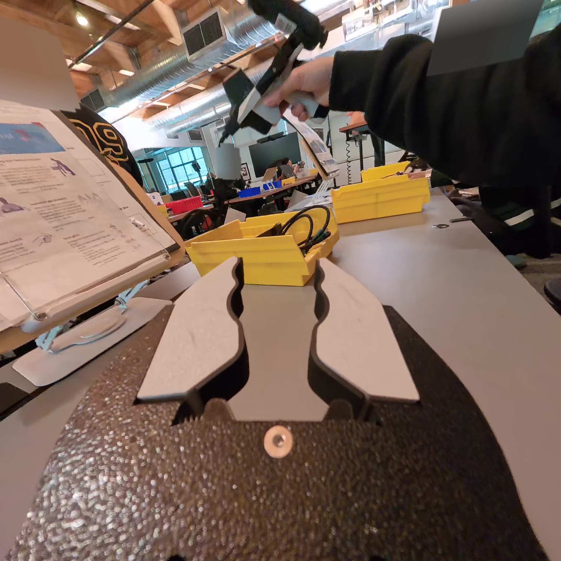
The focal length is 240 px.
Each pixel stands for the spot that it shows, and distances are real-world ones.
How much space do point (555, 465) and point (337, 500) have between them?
205 mm

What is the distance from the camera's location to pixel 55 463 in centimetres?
4.9

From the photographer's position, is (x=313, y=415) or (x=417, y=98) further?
(x=417, y=98)

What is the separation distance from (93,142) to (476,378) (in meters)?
1.658

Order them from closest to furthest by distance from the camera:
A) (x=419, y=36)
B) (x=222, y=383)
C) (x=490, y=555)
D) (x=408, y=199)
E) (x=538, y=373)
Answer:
(x=490, y=555) → (x=222, y=383) → (x=538, y=373) → (x=419, y=36) → (x=408, y=199)

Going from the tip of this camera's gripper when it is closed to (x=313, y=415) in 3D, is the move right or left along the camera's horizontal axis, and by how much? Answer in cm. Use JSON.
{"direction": "right", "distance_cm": 2.9}

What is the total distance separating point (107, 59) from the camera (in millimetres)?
3877

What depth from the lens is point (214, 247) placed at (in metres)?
0.479

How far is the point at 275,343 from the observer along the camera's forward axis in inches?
12.14

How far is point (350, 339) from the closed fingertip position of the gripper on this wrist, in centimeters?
7.6

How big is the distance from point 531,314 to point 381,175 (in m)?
1.427

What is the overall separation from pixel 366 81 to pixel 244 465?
47.4cm

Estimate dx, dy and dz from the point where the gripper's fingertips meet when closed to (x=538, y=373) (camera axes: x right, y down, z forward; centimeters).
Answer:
(21.8, 8.9, 5.6)

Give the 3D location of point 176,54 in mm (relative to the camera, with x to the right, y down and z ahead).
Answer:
(-1504, -3276, 3407)

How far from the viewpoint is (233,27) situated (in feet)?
9.834

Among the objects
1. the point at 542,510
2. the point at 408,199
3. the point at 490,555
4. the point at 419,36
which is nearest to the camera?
the point at 490,555

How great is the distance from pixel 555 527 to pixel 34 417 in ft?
1.521

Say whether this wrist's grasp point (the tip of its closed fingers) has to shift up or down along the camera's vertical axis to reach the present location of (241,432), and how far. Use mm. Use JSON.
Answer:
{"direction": "down", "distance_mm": 43}

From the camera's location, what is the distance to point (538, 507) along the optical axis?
13.2cm

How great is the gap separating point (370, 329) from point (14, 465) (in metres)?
0.357

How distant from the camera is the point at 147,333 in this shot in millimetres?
79

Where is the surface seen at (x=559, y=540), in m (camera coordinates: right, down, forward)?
(0.142, 0.133, 0.120)

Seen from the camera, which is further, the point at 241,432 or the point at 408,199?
the point at 408,199

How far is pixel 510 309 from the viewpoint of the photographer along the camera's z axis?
0.895 ft

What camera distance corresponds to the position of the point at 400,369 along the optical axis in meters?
0.068

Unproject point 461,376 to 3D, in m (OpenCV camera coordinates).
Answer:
(0.162, 0.086, 0.211)
